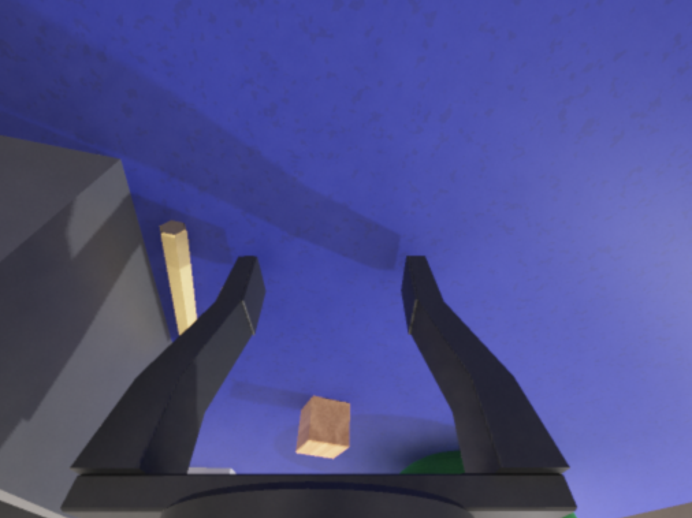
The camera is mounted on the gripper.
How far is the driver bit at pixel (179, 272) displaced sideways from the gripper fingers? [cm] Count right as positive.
-5.7
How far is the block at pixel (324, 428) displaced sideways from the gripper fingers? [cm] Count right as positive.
-0.8
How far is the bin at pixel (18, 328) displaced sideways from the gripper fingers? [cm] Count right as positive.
-6.9
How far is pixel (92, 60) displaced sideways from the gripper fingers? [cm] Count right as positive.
-5.8
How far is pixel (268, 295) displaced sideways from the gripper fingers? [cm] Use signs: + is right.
-2.9
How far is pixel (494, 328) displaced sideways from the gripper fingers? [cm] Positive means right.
7.5
